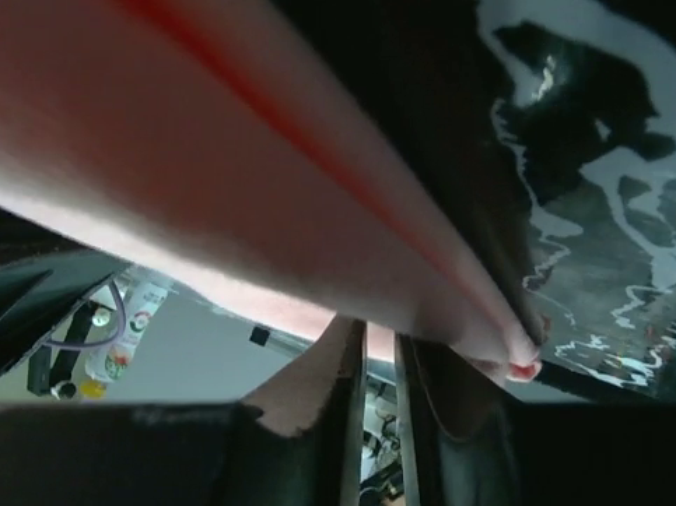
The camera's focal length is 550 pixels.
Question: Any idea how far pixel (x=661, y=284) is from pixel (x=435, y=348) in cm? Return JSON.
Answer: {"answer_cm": 4}

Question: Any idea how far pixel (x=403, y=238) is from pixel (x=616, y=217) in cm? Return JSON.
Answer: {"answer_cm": 3}

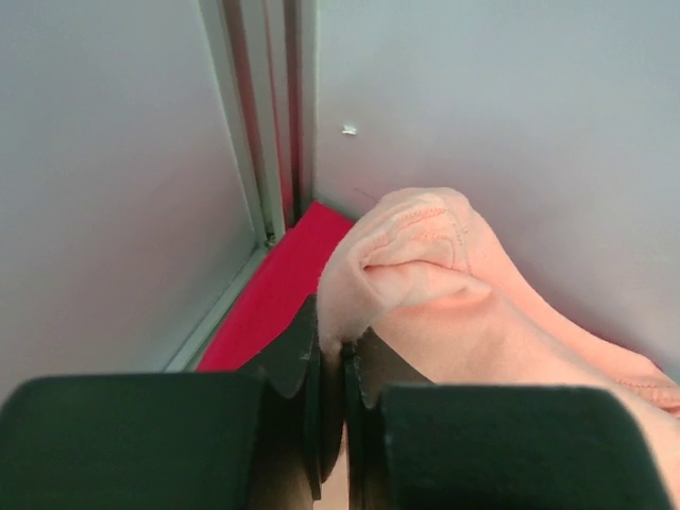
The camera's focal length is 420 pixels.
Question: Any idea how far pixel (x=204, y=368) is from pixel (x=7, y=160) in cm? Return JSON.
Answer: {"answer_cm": 14}

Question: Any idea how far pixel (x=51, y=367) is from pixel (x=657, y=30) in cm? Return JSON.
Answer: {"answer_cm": 23}

